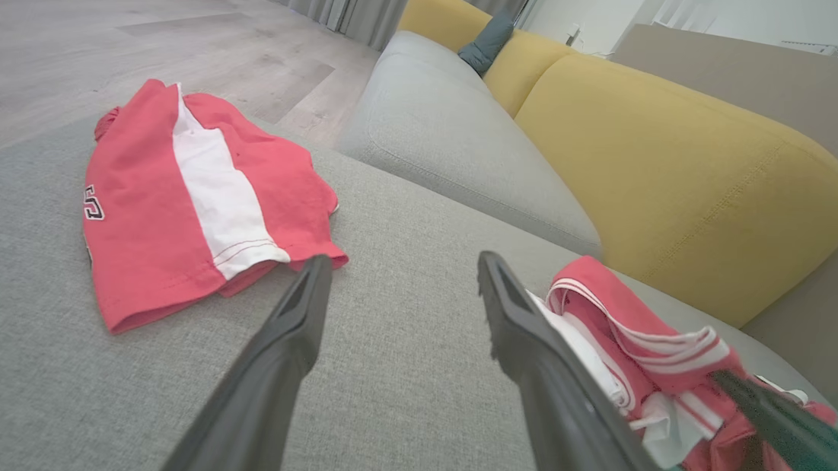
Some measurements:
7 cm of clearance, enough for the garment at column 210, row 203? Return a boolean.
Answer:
false
